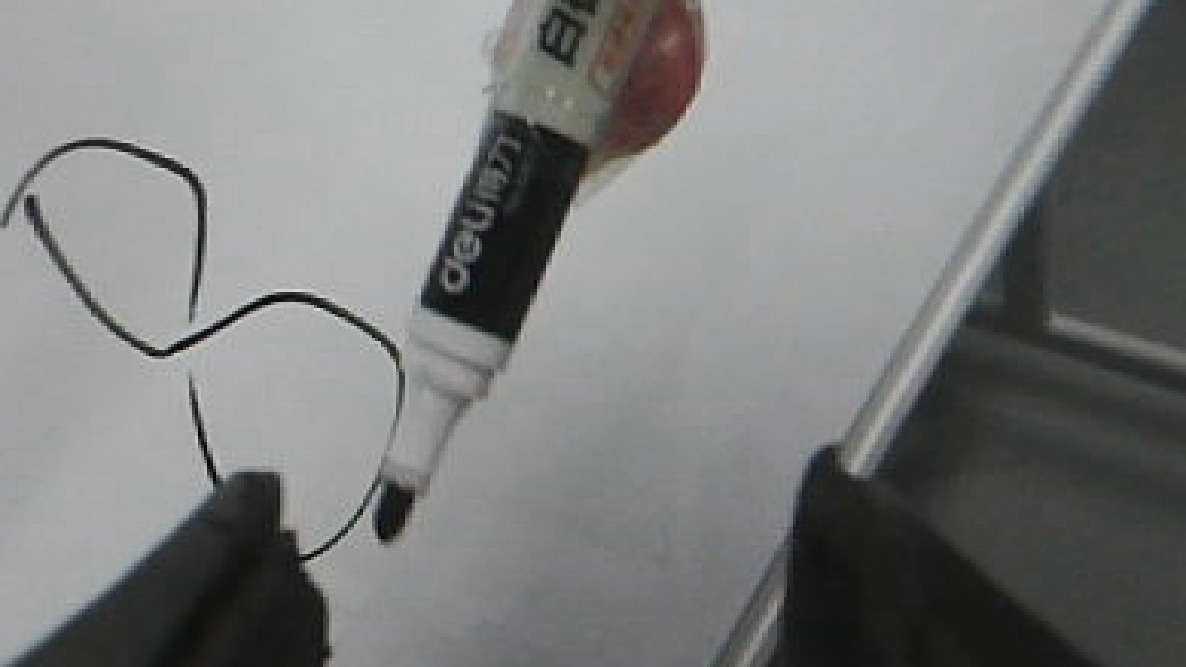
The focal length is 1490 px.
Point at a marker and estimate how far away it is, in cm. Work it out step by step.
Position in the image: (565, 68)
Opposite edges: (464, 181), (562, 224)
Apparent span = sqrt((562 - 464)^2 + (224 - 181)^2) = 107 px
True span ≈ 1.4 cm
Depth = focal length * true span / apparent span = 1490 * 1.4 / 107 = 19.5 cm
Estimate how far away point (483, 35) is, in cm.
44.2
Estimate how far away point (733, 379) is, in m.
0.484
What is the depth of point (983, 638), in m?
0.090
